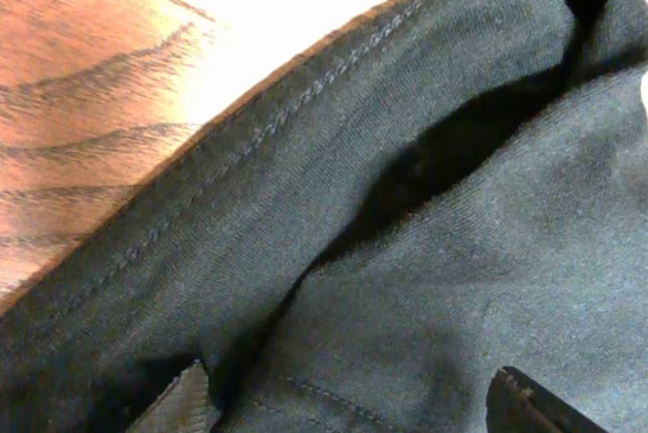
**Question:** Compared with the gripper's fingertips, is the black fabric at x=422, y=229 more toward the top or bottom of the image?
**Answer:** top

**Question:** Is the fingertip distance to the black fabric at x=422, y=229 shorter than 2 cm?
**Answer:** no

